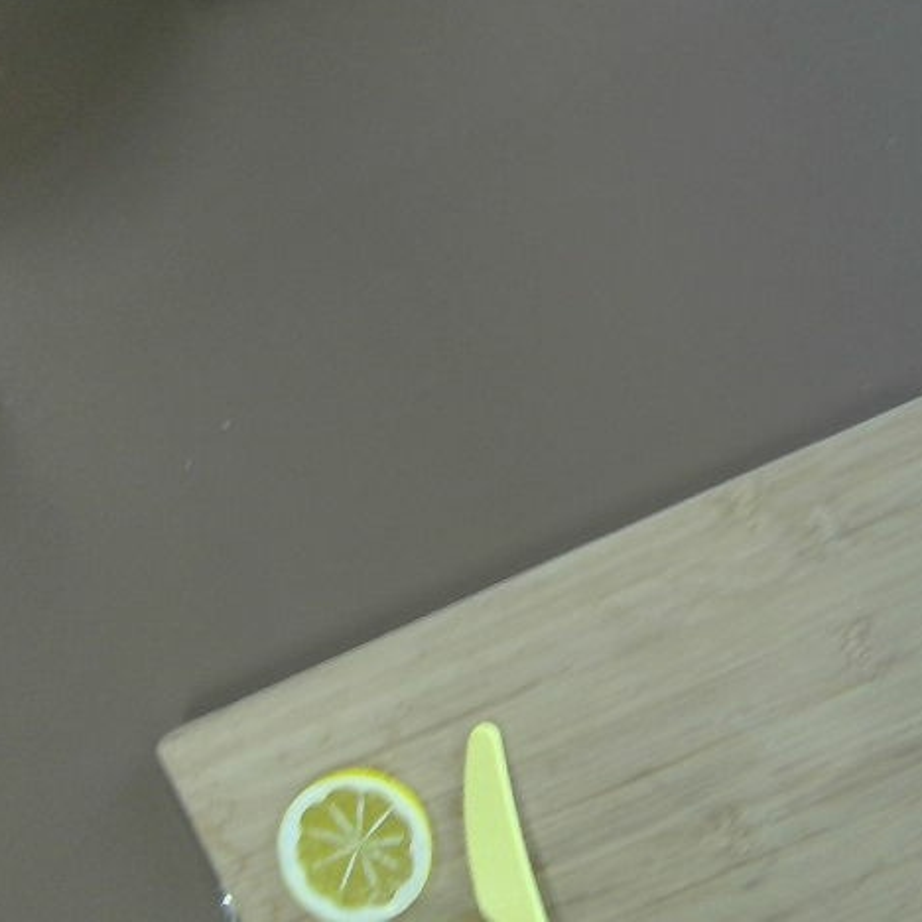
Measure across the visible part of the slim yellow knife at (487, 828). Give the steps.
Actual size ~ 2.0 cm
Edge pixels: (465, 834), (517, 821)
Size in the image = sqrt((517 - 465)**2 + (834 - 821)**2) = 54 px
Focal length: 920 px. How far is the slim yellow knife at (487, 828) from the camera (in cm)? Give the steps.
Distance = focal length * actual size / size in the image = 920 * 2.0 / 54 = 34.1 cm
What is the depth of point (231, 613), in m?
0.359
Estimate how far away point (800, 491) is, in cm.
33.2
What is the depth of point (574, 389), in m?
0.351
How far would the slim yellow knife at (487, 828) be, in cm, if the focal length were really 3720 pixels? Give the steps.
Distance = focal length * actual size / size in the image = 3720 * 2.0 / 54 = 137.8 cm
